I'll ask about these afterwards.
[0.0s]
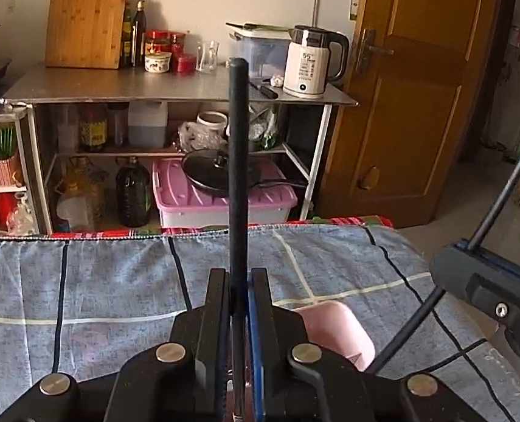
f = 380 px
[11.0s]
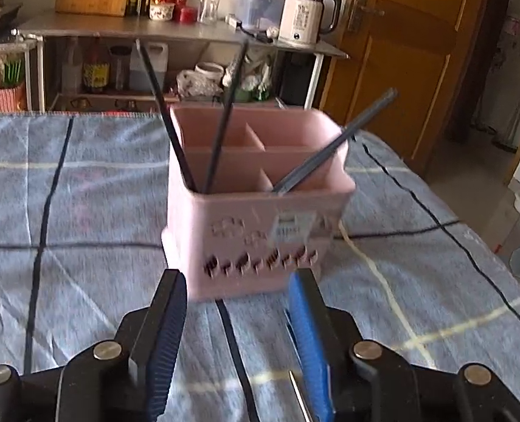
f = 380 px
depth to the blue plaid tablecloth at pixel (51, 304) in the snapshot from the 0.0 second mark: 41 cm
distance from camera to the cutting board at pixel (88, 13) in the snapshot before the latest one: 116 cm
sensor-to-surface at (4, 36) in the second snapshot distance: 93 cm
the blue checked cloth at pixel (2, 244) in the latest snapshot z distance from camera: 30 cm
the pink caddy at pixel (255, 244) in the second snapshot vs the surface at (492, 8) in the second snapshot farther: the surface at (492, 8) in the second snapshot
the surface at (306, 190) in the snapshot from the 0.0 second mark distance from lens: 147 cm
